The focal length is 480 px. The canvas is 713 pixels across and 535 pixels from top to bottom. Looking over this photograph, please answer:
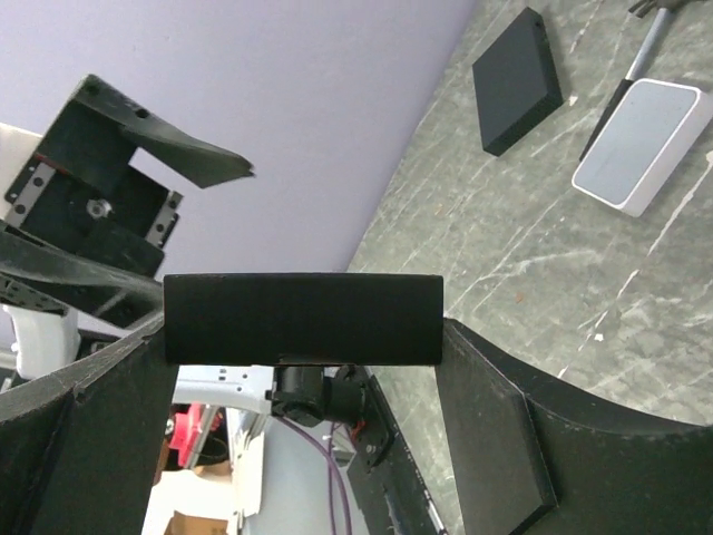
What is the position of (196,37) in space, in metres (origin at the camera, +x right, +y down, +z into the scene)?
(-0.237, -0.341, 0.699)

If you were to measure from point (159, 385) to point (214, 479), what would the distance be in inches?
137.88

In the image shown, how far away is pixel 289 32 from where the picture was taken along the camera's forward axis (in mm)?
731

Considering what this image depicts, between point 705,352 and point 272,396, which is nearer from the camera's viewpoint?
point 705,352

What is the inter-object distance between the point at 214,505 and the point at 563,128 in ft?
10.725

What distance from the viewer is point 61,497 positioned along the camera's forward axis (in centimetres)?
7.4

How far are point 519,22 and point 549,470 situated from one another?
64.6cm

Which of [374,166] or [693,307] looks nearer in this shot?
[693,307]

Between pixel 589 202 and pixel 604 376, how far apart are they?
16.3cm

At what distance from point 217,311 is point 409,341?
0.053 meters

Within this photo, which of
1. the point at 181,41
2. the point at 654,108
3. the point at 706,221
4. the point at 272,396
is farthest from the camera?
the point at 181,41

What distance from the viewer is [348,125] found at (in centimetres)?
81.7

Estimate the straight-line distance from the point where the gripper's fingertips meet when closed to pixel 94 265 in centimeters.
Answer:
17.9

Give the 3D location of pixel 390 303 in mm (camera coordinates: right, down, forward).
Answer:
(9, 10, 135)

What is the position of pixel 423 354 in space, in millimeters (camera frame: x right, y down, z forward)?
(18, 24, 134)

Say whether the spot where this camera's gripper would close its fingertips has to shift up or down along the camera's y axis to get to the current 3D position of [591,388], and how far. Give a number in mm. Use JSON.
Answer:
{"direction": "down", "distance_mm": 82}

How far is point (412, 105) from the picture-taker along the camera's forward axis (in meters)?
0.831

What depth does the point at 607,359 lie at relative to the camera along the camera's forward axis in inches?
15.88

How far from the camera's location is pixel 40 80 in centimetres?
66.9

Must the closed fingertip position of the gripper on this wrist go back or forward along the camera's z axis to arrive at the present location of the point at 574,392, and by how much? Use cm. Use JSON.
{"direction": "back", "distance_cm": 6.3}

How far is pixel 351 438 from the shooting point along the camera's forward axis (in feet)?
2.331

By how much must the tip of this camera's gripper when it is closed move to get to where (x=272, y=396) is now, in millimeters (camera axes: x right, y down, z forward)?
(-95, 148, 469)

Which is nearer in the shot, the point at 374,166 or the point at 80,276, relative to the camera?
the point at 80,276

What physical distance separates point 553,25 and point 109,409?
2.133 feet

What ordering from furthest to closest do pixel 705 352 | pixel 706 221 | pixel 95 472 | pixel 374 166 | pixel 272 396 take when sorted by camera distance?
pixel 374 166
pixel 272 396
pixel 706 221
pixel 705 352
pixel 95 472

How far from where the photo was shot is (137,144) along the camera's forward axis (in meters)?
0.315

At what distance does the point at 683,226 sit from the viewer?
38.0 centimetres
